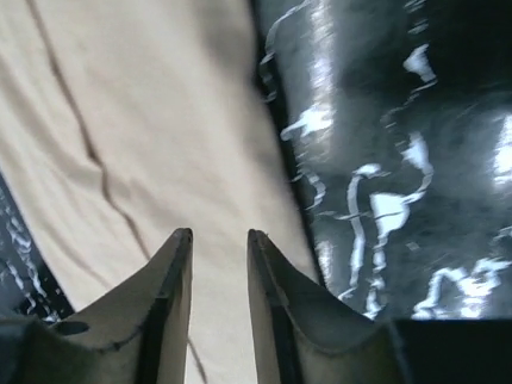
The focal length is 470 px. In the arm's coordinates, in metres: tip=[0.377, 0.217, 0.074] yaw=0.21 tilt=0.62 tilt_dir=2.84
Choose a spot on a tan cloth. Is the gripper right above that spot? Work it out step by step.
Tan cloth: pixel (80, 11)
Where the gripper would land: (301, 150)
Error right in the picture ≈ -0.111 m
Error up in the picture ≈ 0.045 m
Picture right, in the arm's axes = (cos(yaw), sin(yaw)) = (cos(0.21), sin(0.21)) = (0.978, 0.208)
Picture up, in the arm's axes = (-sin(yaw), cos(yaw)) = (-0.208, 0.978)
Move = error right * picture right + error up * picture up = -0.111 * (0.978, 0.208) + 0.045 * (-0.208, 0.978) = (-0.118, 0.021) m
Goal = tip + move = (0.377, 0.217) + (-0.118, 0.021) = (0.259, 0.238) m
Distance to move = sqrt((-0.118)^2 + 0.021^2) = 0.120 m
Lined up (within 0.02 m)? 0.120 >= 0.02, so no
